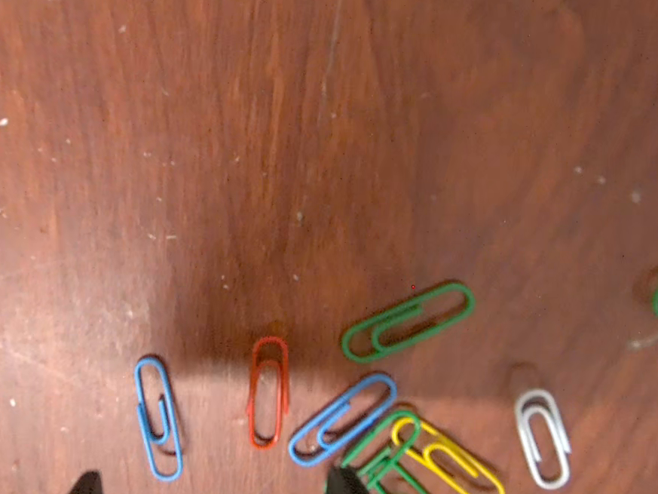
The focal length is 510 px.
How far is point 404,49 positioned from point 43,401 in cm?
10.8

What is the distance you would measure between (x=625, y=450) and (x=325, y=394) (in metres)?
0.07

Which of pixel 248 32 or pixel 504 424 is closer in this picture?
pixel 248 32

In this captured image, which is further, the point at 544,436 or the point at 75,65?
the point at 544,436

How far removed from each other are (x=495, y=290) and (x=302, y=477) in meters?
0.06

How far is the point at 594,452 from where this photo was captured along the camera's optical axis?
0.432 feet

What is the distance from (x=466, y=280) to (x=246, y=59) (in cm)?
6.2

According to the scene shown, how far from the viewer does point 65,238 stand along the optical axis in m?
0.10

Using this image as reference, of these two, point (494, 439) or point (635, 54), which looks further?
point (494, 439)

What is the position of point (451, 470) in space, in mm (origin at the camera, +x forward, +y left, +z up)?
(129, -26, -47)

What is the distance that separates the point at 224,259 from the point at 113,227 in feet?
0.08

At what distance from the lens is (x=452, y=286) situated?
0.373ft

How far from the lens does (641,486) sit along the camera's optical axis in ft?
0.45

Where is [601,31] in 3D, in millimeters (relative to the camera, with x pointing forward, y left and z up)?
(101, -47, 36)

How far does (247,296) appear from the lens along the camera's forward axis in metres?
0.11

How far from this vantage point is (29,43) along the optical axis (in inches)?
3.43

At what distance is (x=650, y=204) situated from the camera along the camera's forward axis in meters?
0.11

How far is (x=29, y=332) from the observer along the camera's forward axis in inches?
4.18

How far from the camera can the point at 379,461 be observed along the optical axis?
126 millimetres

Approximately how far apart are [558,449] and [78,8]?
0.440ft

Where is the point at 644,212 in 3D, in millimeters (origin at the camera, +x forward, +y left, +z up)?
(114, -59, 7)
